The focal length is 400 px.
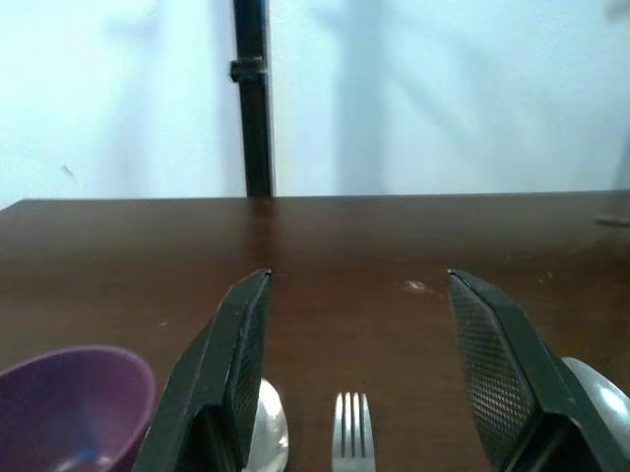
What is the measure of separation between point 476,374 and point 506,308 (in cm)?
1.7

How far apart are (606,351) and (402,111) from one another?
2.078 ft

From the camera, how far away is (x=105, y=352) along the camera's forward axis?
0.215m

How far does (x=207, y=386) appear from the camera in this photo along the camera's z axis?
68 mm

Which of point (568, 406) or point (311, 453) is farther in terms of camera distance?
point (311, 453)

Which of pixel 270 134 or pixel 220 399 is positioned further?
pixel 270 134

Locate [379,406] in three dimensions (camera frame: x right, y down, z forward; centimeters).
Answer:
(4.2, 11.4, 25.9)

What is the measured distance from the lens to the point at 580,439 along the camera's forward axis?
0.200ft

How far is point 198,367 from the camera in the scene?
0.235 feet

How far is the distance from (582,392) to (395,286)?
34.1 centimetres

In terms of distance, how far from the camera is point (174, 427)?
0.062 metres

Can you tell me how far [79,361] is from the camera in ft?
0.710

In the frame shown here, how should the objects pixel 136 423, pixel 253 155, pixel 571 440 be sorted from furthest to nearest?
1. pixel 253 155
2. pixel 136 423
3. pixel 571 440

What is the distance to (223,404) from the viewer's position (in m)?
0.066

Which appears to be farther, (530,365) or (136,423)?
(136,423)

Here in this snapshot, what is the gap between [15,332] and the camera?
13.29 inches

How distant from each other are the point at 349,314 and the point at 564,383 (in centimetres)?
29.7

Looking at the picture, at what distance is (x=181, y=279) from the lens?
1.388ft

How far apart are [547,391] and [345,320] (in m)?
0.291

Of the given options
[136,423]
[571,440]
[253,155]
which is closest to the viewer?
[571,440]

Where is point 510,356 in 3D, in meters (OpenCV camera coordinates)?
(0.036, 0.023, 0.074)

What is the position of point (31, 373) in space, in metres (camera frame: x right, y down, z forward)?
(-0.149, 0.075, 0.209)
